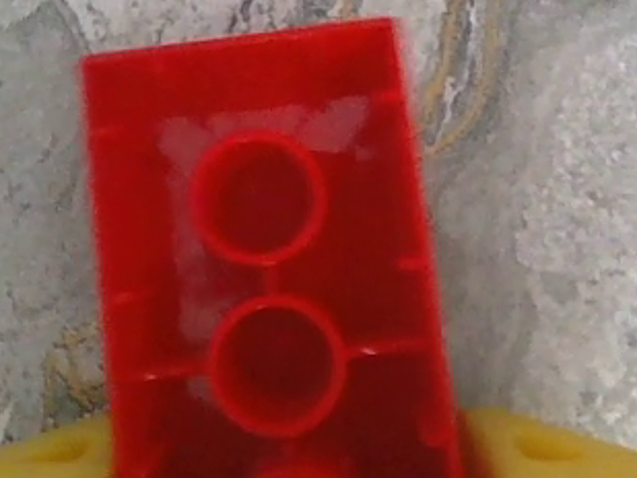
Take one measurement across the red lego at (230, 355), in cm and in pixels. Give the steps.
Real size ≈ 3.3 cm
Edge pixels: (109, 371), (440, 328)
Apparent size = √((440 − 109)² + (371 − 328)²) = 334 px
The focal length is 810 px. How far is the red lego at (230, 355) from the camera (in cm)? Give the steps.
Depth = focal length × real size / apparent size = 810 × 3.3 / 334 = 8.0 cm
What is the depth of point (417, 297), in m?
0.08
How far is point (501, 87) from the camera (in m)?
0.10
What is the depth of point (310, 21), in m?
0.10
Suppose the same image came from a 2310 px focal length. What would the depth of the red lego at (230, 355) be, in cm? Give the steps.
Depth = focal length × real size / apparent size = 2310 × 3.3 / 334 = 22.8 cm
